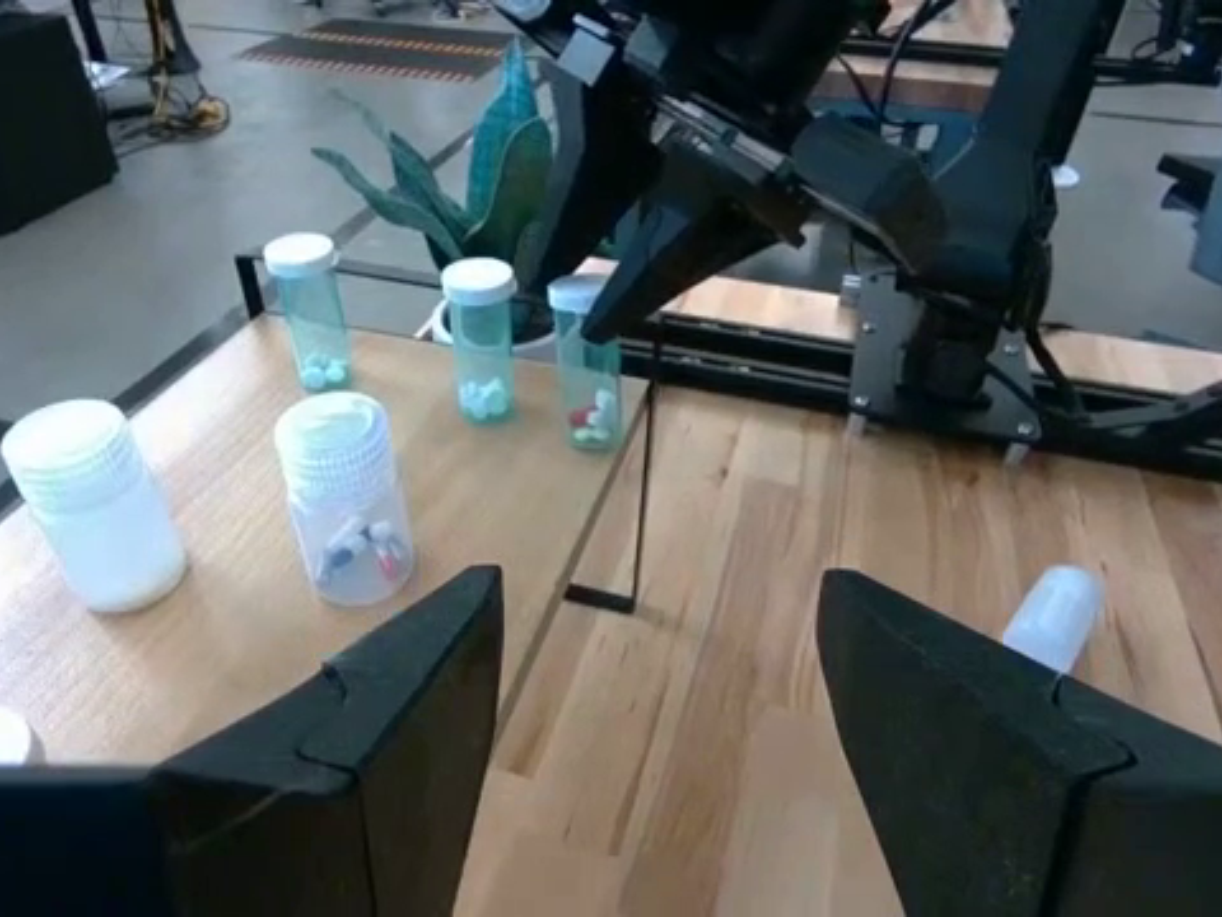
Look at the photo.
<question>Sanity check: how long is the white bottle really?
Options: 0.066 metres | 0.032 metres</question>
<answer>0.066 metres</answer>
<question>Estimate how far from the lens the white bottle is.
Options: 0.235 metres | 0.156 metres</question>
<answer>0.235 metres</answer>
